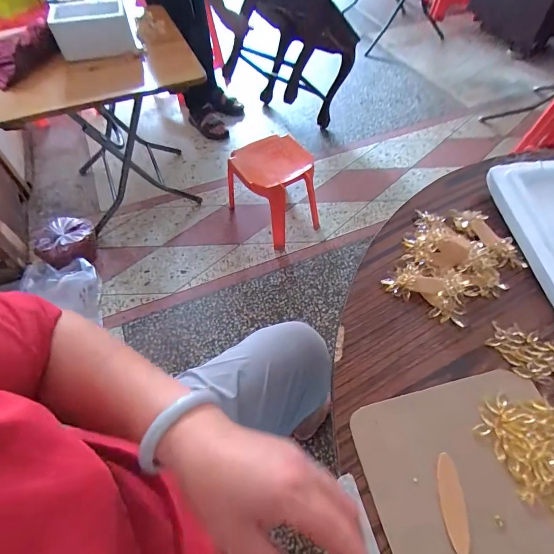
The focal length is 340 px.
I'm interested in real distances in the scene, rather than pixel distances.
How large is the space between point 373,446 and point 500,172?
39.4 centimetres

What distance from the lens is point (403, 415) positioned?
0.324 m

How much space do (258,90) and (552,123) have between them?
4.824 feet

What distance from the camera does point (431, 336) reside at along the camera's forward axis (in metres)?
0.374

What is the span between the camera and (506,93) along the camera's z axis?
1.895 m

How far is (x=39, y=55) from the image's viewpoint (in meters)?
1.050

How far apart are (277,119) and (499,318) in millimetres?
1854

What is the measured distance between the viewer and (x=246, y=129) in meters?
1.917

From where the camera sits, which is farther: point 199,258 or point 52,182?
point 52,182

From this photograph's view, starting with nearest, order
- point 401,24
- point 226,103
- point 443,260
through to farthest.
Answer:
point 443,260
point 226,103
point 401,24

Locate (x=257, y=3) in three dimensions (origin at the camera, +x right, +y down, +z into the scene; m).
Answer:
(-0.080, -1.107, 1.397)

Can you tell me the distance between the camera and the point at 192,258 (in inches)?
54.95

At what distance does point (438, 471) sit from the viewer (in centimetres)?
29.6

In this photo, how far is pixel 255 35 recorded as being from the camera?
1757 millimetres

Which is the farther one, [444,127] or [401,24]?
[401,24]

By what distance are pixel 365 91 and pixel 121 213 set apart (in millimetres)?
1499

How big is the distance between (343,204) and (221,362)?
1.128 meters

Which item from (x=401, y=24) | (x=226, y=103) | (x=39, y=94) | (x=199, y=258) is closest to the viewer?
(x=39, y=94)

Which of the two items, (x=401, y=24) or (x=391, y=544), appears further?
(x=401, y=24)

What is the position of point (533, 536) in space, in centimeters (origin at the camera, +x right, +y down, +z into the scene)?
(20.0, 20.3, 27.0)

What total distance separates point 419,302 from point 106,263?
131.0 centimetres

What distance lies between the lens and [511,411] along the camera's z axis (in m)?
0.320

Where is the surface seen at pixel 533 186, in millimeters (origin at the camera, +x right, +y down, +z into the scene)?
(338, -119, 453)
